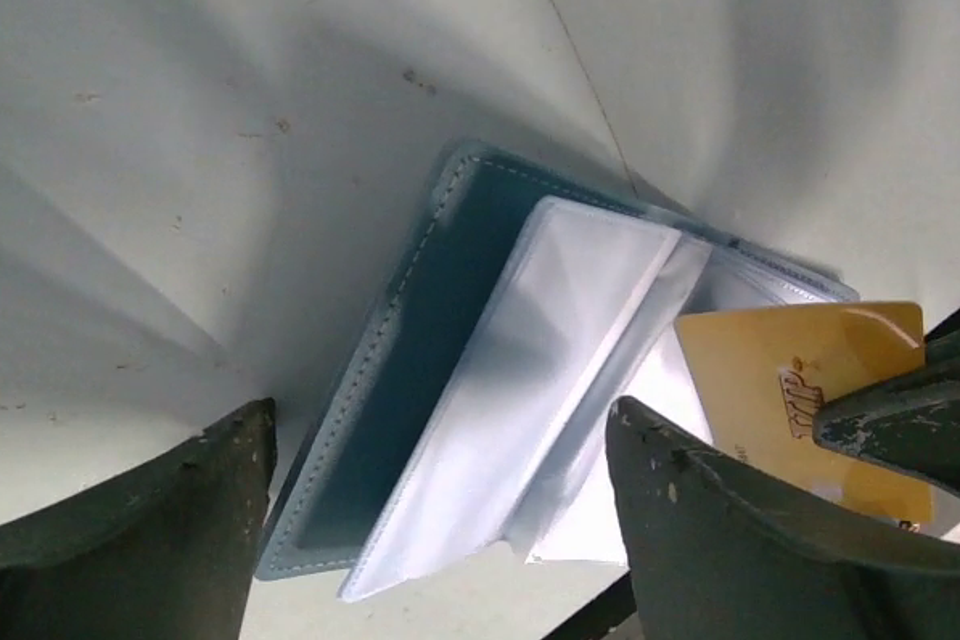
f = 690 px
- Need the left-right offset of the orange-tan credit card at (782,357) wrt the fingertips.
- Compared with the fingertips, the orange-tan credit card at (782,357) sits off to the side by 8.9 cm right.
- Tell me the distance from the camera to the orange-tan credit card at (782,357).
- In camera coordinates, the orange-tan credit card at (782,357) has a depth of 17.7 cm.
